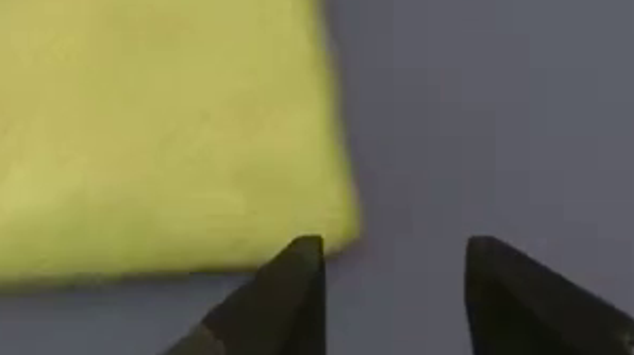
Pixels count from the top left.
Which is the far one, the surface at (560, 13) or the surface at (105, 200)? -> the surface at (560, 13)
Work out how far the surface at (92, 322) is from the camera's viewpoint. -> 18.1 cm
Need depth of the surface at (320, 213) from the camera. -> 20.5 cm
Range to the surface at (62, 251)? -> 18.8 cm
I want to know how far the surface at (298, 268) is from the camera. -> 9.3 cm
How far does the camera sit from the surface at (507, 71)? -> 24.9 cm
